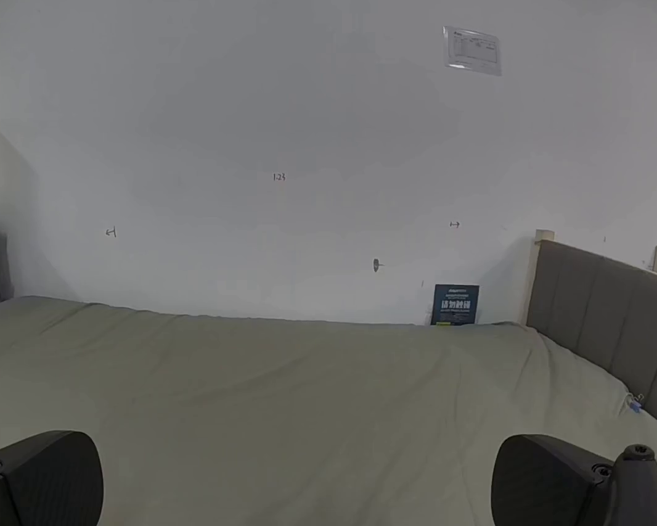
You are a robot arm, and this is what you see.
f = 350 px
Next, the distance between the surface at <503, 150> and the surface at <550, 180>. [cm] 23.9 cm
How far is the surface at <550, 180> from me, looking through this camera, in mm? 1167 mm
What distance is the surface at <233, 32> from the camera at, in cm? 103.0 cm
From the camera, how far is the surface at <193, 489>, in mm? 415 mm
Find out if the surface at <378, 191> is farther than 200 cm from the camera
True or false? False
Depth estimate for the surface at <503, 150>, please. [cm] 114.2 cm
